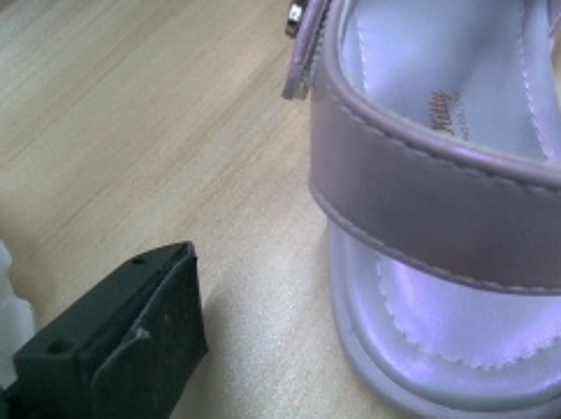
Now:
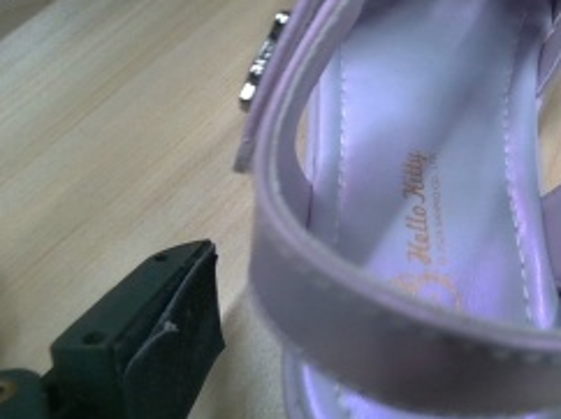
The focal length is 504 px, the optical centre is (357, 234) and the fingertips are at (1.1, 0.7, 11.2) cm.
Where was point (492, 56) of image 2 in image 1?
[503, 0]
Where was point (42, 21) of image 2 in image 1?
out of view
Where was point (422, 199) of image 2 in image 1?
[451, 133]
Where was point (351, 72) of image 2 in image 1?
[366, 23]
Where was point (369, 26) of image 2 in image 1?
out of view
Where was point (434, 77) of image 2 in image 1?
[448, 22]
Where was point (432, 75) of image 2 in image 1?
[446, 20]
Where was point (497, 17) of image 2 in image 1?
out of view
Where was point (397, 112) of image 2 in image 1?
[416, 57]
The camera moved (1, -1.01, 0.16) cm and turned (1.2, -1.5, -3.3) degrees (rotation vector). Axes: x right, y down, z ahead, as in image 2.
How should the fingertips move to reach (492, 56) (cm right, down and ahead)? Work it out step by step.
Match in image 1: (503, 0)
Lens distortion: small
Without the rotation = (503, 0) rotated by (-1.2, 1.5, 3.3) degrees = (529, 20)
Disparity in x = 529 − 492 = 37 px
Pixels from centre = 529 − 357 = 172 px
Depth = (focal length × move right − pixels from centre × move ahead) ÷ disparity = (504 × 1 − 172 × 0.16) ÷ 37 = (504 − 27.52) ÷ 37 = 476.48 ÷ 37 = 12.9 cm
Right of the camera = (x − centre x) × depth ÷ focal length = (492 − 357) × 12.9 ÷ 504 = 3.5 cm
Down from the camera = (y − centre y) × depth ÷ focal length = (56 − 234) × 12.9 ÷ 504 = -4.6 cm
Offset = (right, down, depth) − fingertips = (3.5, -4.6, 12.9) − (1.1, 0.7, 11.2) = (2.4, -5.3, 1.7) cm
Between the fingers? no
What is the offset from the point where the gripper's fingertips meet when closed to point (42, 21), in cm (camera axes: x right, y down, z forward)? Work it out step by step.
Match in image 1: out of view, so can't triangulate
Depth ≈ 15.5 cm
Right of the camera = (x − centre x) × depth ÷ focal length = (42 − 357) × 15.5 ÷ 504 = -9.7 cm
Down from the camera = (y − centre y) × depth ÷ focal length = (21 − 234) × 15.5 ÷ 504 = -6.6 cm
Offset = (right, down, depth) − fingertips = (-9.7, -6.6, 15.5) − (1.1, 0.7, 11.2) = (-10.8, -7.3, 4.3) cm
Between the fingers? no
